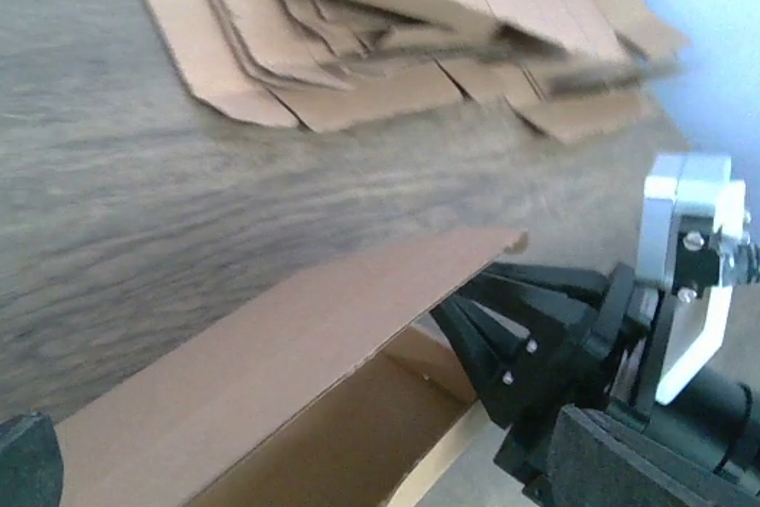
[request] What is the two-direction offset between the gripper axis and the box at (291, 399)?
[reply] To center the box at (291, 399) on the tool axis, the gripper moves 0.4 cm left and 3.9 cm down.
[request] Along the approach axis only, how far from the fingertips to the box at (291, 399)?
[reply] Depth-wise, along the approach, the box at (291, 399) lies in front of the fingers by 5.7 cm.
